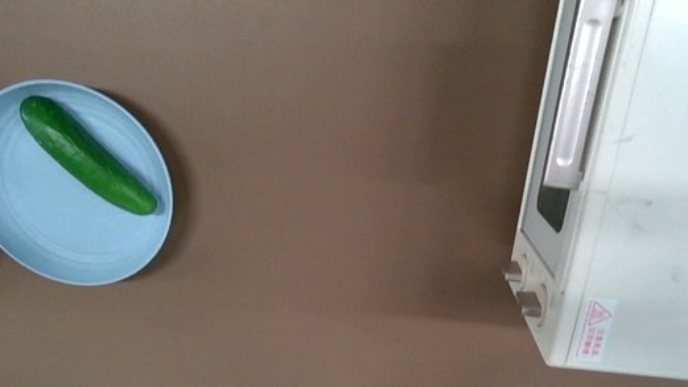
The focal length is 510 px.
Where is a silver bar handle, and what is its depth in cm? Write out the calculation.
Position in the image: (597, 7)
Opposite edges: (561, 85), (596, 93)
Apparent span = √((596 - 561)² + (93 - 85)²) = 36 px
Actual span ≈ 2.4 cm
Depth = focal length × actual span / apparent span = 510 × 2.4 / 36 = 34.0 cm
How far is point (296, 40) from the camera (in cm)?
51.7
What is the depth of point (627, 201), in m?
0.358
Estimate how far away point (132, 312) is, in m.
0.615
